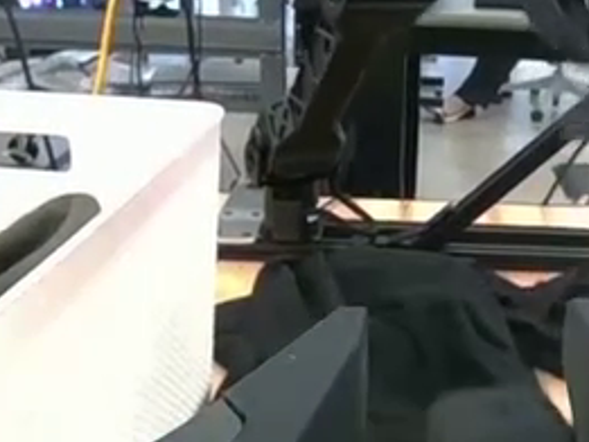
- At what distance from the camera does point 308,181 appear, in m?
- 0.72 m
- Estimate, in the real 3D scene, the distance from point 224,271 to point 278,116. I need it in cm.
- 17 cm
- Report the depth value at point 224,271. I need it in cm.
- 73 cm
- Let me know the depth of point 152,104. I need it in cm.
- 49 cm
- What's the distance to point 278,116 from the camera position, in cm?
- 65 cm
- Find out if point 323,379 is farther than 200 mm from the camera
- No
